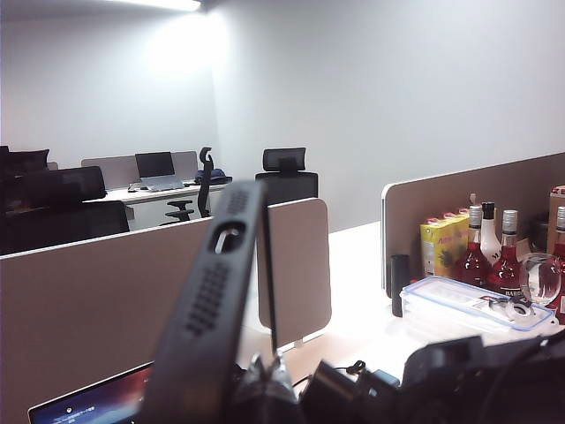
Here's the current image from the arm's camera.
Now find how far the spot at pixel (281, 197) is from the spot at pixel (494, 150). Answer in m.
1.33
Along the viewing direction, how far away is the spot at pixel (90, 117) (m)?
4.37
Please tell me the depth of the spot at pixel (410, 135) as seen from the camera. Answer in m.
2.69
